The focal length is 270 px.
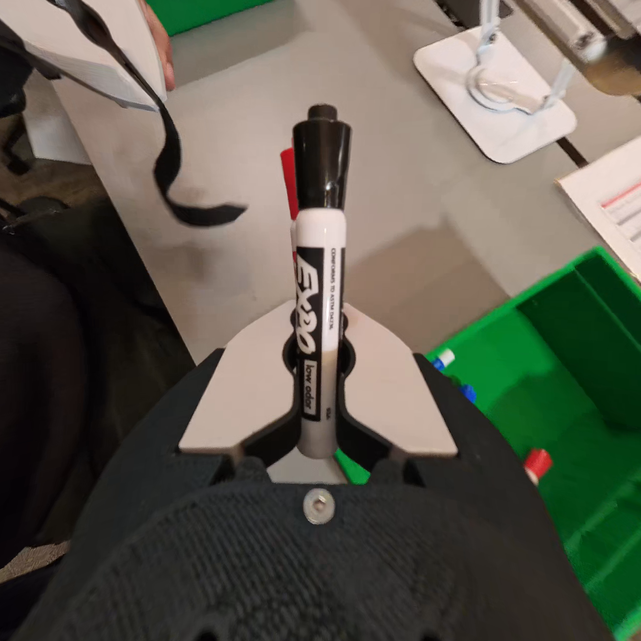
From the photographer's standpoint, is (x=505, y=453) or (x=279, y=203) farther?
(x=279, y=203)

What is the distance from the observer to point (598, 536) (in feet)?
0.736

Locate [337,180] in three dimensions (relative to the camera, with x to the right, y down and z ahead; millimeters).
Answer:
(5, -42, 81)

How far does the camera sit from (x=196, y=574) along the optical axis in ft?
0.138

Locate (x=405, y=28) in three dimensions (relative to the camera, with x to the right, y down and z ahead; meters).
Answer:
(0.133, -0.459, 0.423)

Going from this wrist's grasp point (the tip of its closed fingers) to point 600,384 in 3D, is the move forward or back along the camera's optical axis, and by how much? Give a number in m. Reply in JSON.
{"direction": "forward", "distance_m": 0.146}

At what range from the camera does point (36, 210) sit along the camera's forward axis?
3.329 ft

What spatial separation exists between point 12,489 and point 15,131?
55.94 inches

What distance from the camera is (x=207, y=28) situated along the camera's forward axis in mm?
395

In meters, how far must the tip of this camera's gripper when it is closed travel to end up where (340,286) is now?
0.054

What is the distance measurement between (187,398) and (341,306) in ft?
0.182

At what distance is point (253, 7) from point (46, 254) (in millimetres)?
474

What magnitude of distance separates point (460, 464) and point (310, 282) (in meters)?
0.064

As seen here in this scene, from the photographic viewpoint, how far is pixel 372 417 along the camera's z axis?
0.072 meters

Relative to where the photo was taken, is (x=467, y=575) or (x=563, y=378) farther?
(x=563, y=378)

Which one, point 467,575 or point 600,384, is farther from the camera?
point 600,384

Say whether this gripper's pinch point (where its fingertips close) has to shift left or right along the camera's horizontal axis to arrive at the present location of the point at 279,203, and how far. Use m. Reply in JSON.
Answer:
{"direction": "left", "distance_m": 0.052}

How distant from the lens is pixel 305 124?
0.076 meters

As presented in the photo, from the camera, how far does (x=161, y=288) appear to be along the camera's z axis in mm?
307

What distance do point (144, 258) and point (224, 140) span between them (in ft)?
0.621

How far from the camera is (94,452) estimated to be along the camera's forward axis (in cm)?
29.0

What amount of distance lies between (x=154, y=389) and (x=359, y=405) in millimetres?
333

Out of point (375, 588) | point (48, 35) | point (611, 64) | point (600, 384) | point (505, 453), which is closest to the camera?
point (375, 588)

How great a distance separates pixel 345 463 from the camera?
23.0 centimetres

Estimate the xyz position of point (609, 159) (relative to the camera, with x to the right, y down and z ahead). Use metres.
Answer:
(0.421, -0.235, 0.391)

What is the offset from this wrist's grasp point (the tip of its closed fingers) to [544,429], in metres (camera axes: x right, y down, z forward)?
(0.249, 0.128, 0.153)

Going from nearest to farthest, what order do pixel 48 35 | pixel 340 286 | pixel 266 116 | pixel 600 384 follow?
pixel 340 286 < pixel 48 35 < pixel 600 384 < pixel 266 116
